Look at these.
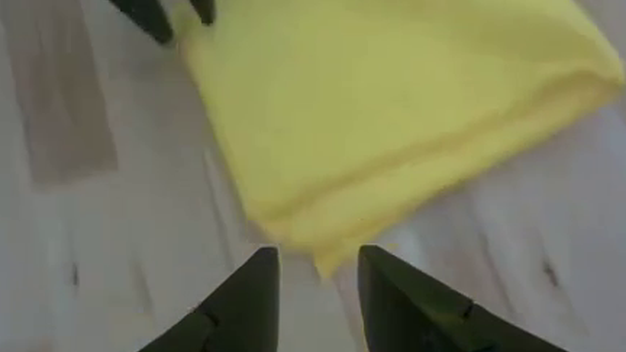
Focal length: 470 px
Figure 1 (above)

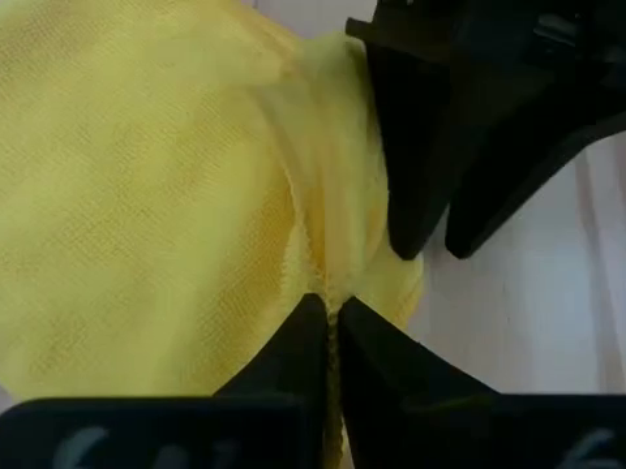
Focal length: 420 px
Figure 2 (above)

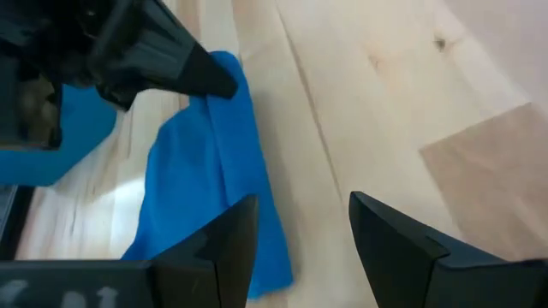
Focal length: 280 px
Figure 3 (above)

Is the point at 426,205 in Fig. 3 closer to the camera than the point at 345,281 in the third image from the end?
Yes
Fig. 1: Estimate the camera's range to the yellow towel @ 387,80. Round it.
26 cm
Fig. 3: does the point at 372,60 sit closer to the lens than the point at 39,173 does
Yes
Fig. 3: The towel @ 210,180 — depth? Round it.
19 cm
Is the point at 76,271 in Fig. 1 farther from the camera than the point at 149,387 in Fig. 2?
Yes
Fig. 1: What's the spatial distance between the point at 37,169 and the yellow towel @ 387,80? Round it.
20 cm
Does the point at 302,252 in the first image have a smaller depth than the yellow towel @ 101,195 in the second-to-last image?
No
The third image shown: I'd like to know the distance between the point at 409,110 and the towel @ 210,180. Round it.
13 cm
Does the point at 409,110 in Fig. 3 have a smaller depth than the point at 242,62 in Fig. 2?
Yes
